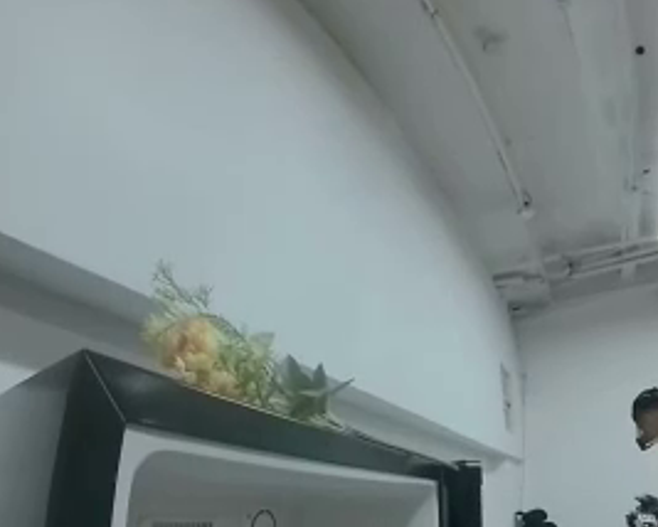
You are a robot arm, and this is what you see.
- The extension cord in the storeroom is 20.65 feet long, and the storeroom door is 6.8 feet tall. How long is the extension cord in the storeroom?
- The extension cord is 20.65 feet long.
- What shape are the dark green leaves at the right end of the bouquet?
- They are broad with pointed tips.
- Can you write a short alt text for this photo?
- A bouquet of pale orange flowers and greenery lies on top of an open fridge in a white-walled room.
- How far into the scene is point <452, 259>, counting from the camera?
- 2.17 m
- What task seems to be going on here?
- Possibly getting something from a fridge
